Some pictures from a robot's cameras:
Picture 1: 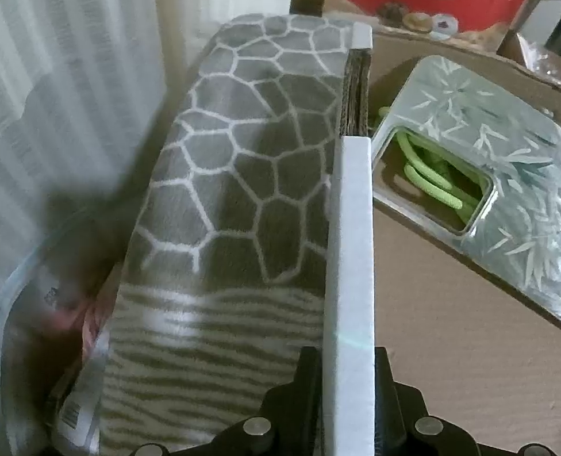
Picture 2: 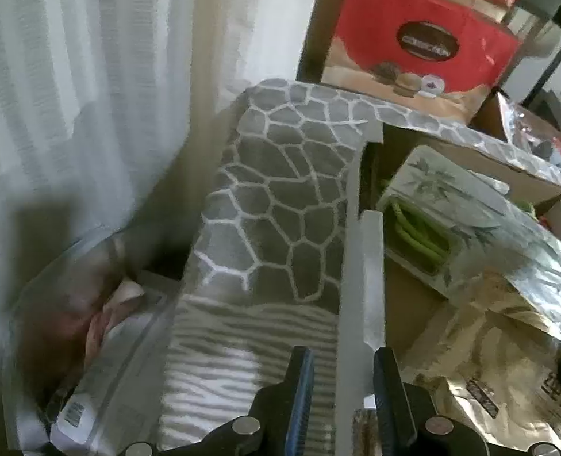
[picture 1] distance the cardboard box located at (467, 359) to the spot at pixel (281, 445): 10.4 cm.
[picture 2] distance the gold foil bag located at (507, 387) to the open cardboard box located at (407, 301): 7.8 cm.
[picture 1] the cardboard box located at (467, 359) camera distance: 12.9 cm.
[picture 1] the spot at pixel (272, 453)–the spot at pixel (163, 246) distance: 10.2 cm.
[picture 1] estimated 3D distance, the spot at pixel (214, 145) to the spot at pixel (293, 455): 13.8 cm.
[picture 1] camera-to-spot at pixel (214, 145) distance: 16.4 cm.
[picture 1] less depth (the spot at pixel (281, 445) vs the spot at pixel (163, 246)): The spot at pixel (281, 445).
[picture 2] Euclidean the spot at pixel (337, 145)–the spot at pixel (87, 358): 39.9 cm.
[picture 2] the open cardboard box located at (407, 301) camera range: 18.5 cm.
